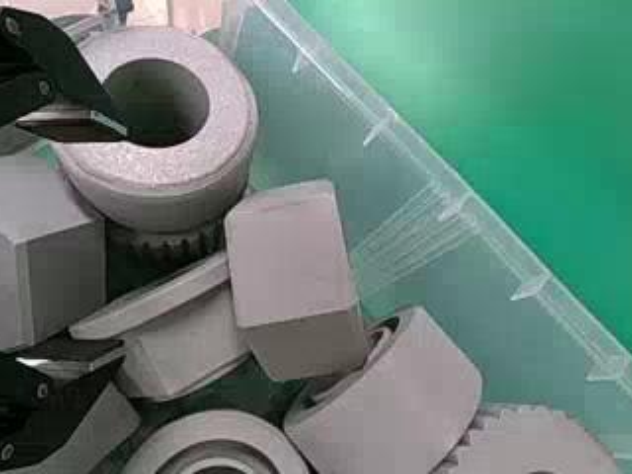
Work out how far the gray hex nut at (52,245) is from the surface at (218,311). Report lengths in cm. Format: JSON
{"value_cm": 7.7}
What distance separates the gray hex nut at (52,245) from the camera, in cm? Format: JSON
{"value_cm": 18.2}
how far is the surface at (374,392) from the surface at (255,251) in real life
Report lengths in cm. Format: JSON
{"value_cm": 8.2}
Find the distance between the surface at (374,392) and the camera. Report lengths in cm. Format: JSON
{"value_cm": 19.0}
